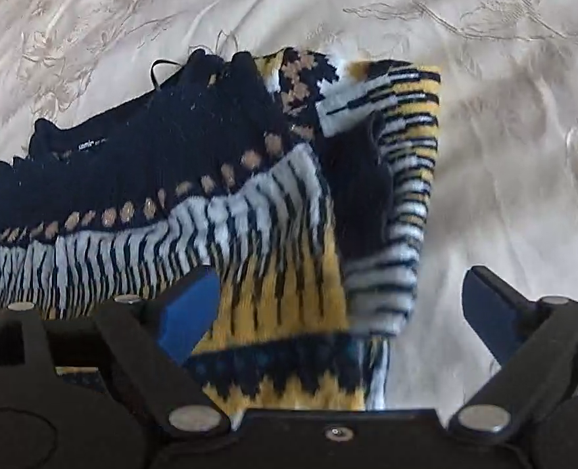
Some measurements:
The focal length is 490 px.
- farther from camera (the spot at <368, 167> vs the sweater seen at <204, 205>): the sweater seen at <204, 205>
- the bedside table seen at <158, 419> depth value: can't see any bedside table
- distance from camera to the spot at <512, 152>: 19.4 cm
- the spot at <550, 170> depth from viewpoint: 18.1 cm
